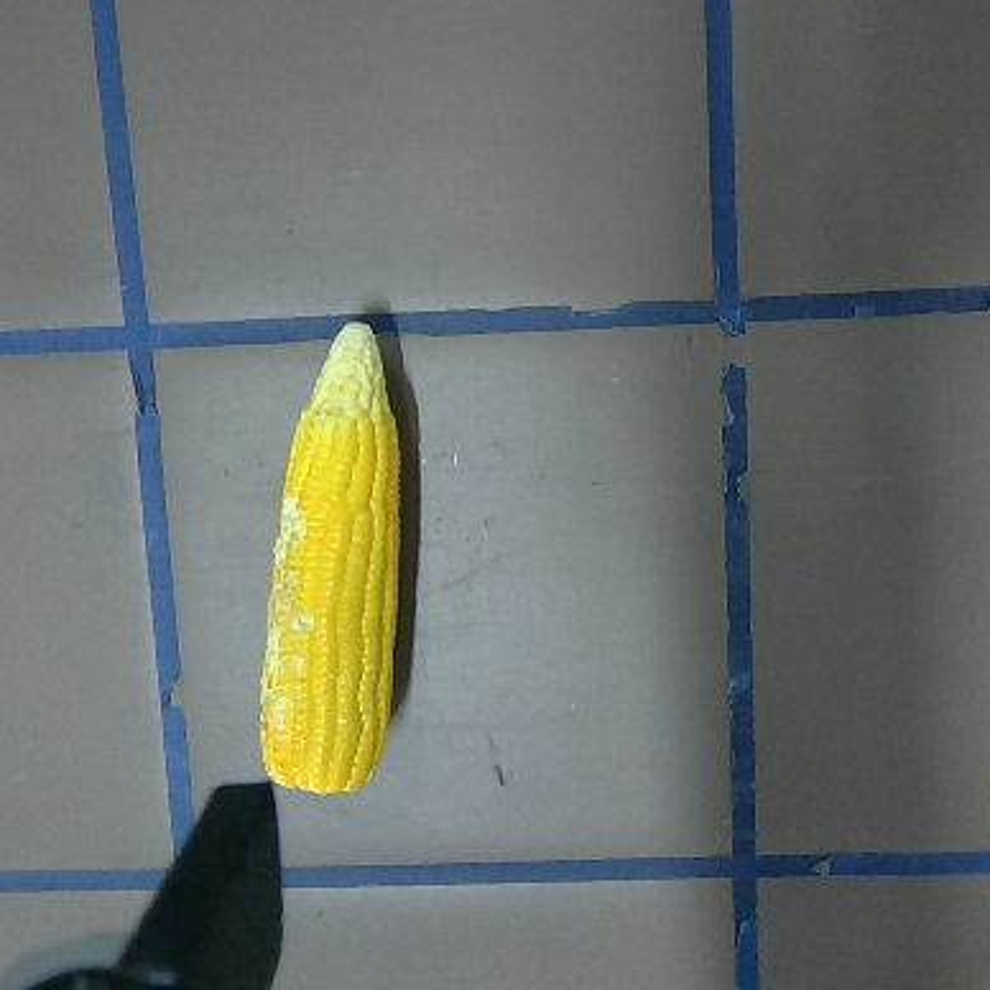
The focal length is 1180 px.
**Question:** fingertips to the corn under 200 mm?
**Answer:** No.

